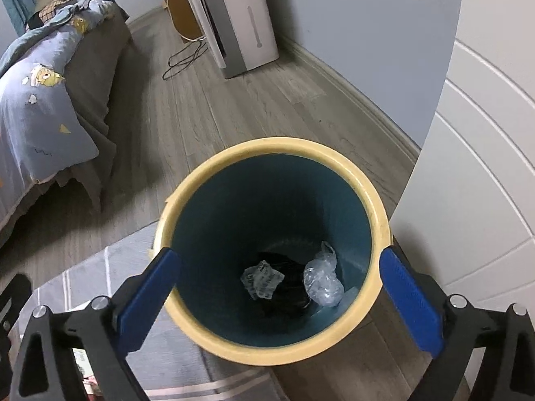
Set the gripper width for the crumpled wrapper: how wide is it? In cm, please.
6.8
